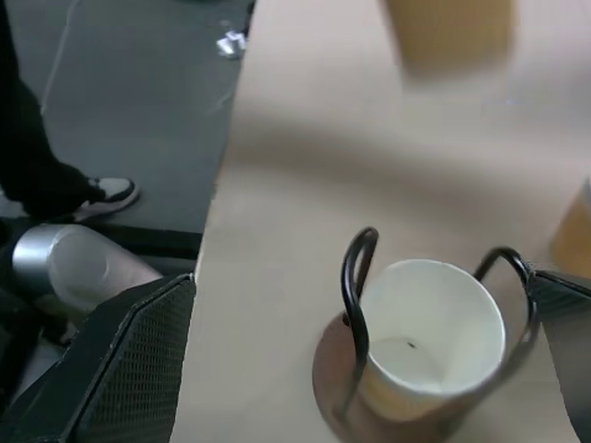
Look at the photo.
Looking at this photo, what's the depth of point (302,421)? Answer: 29.1 centimeters
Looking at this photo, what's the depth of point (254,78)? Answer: 48.9 centimeters
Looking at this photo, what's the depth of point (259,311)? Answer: 33.5 centimeters
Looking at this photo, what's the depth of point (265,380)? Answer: 30.5 centimeters
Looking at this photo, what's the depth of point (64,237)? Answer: 45.0 centimeters
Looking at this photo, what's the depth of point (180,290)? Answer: 9.5 centimeters
